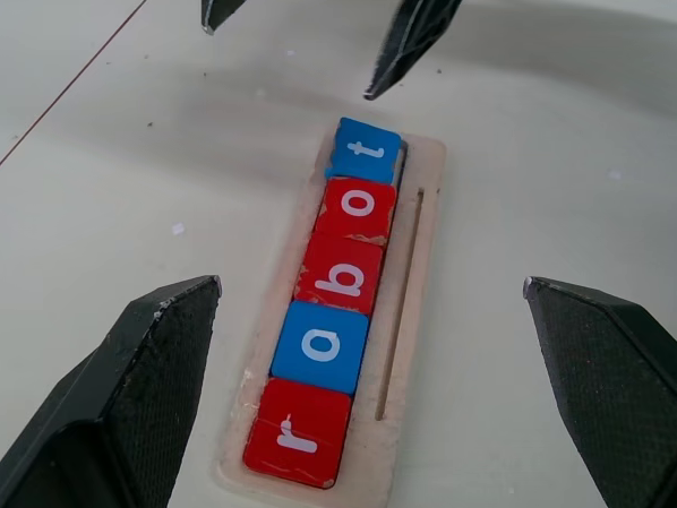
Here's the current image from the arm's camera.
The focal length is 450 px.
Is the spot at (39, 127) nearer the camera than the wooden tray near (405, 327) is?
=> no
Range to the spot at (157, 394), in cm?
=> I'd say 6.9 centimetres.
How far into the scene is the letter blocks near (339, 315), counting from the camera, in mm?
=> Looks like 169 millimetres.
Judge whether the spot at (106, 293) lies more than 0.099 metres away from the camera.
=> yes
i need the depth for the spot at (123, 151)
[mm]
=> About 220 millimetres.
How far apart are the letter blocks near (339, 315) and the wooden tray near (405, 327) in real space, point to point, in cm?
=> ~2.7 centimetres
